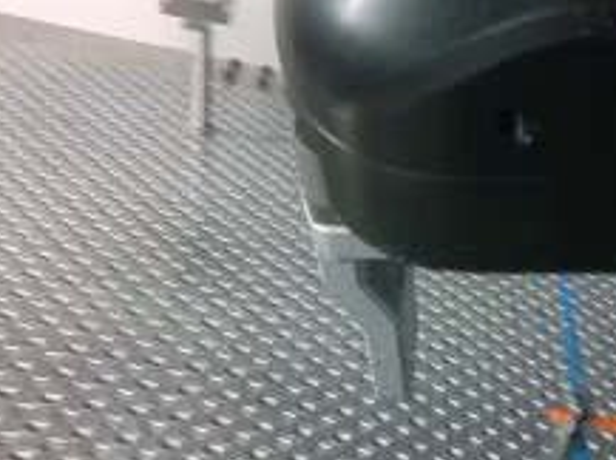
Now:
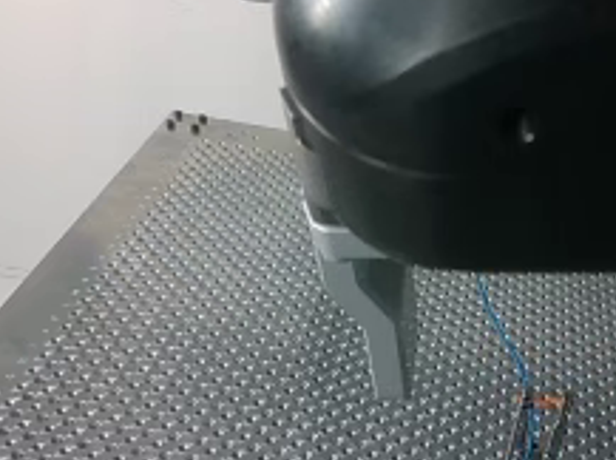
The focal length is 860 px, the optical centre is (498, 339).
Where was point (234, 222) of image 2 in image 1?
[19, 146]
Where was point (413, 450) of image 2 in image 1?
out of view
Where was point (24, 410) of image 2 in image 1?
out of view
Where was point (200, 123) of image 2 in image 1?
out of view
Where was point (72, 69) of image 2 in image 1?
out of view
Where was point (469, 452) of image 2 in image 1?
out of view
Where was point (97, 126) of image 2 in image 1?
out of view
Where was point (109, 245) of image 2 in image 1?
out of view
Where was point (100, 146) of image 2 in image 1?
out of view
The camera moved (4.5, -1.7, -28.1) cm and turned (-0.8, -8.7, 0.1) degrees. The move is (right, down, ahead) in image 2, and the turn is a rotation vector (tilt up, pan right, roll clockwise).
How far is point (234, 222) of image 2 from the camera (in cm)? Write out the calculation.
Match in image 1: (19, 146)
Lens distortion: small
With the camera's turn undone = (19, 146) rotated by (0.8, 8.7, -0.1) degrees = (176, 148)
Shift in y = 148 - 222 = -74 px
Pixels from centre = 148 - 339 = -191 px
Depth = (focal length · move down - pixels from centre · move ahead) / shift = (860 · (-1.7) - (-191) · (-28.1)) / (-74) = (-1462 - 5367.1) / (-74) = -6829.1 / (-74) = 92.3 cm
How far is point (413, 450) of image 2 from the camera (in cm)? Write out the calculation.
Match in image 1: out of view, so can't triangulate
Depth ≈ 69.5 cm
